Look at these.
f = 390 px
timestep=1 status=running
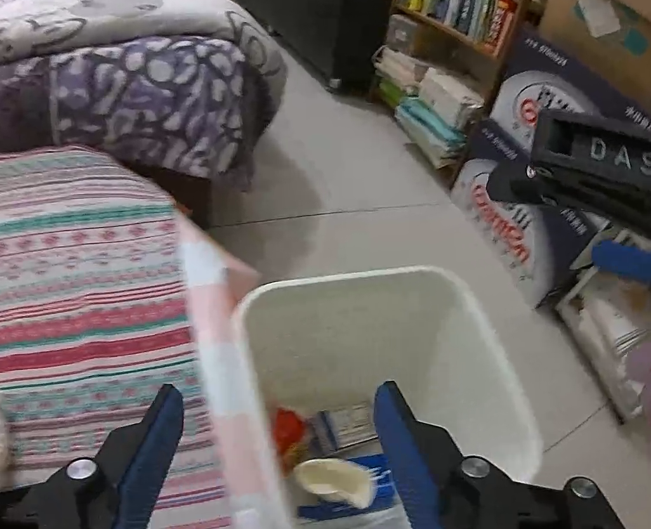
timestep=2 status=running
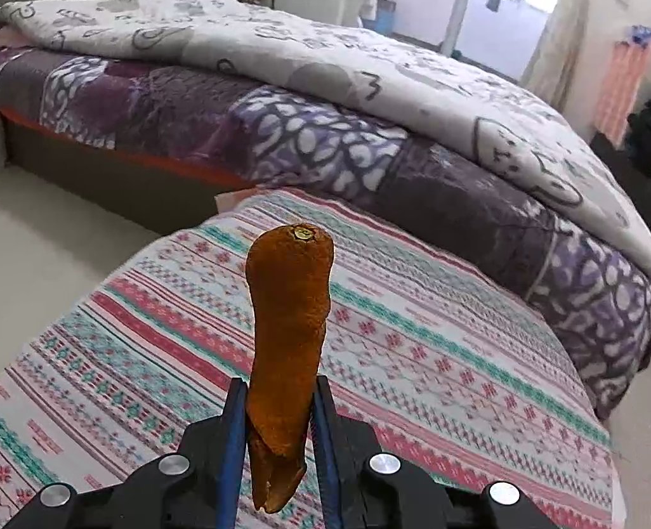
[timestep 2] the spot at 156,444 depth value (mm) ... 251
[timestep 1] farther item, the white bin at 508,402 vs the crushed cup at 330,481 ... crushed cup
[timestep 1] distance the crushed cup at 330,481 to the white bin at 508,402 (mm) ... 210
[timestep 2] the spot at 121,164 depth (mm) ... 737
